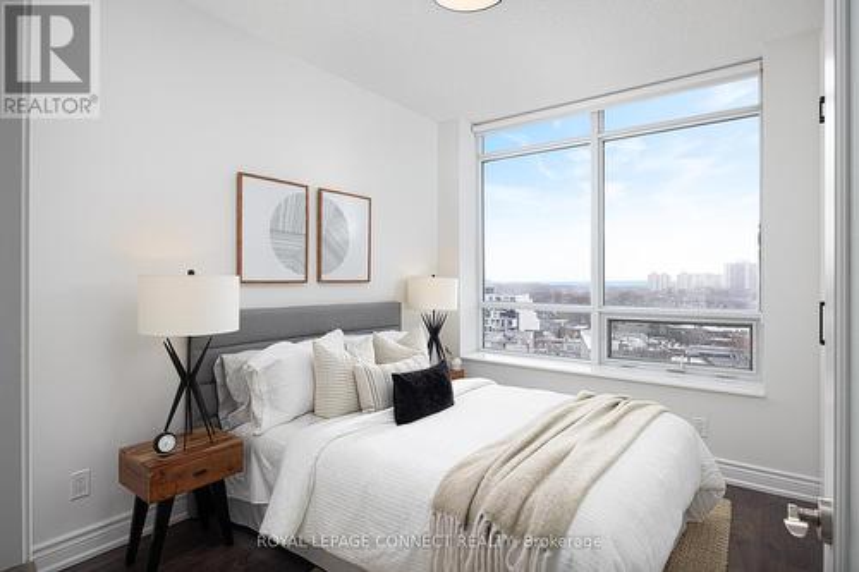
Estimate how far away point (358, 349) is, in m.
2.99
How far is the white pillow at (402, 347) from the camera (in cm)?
307.0
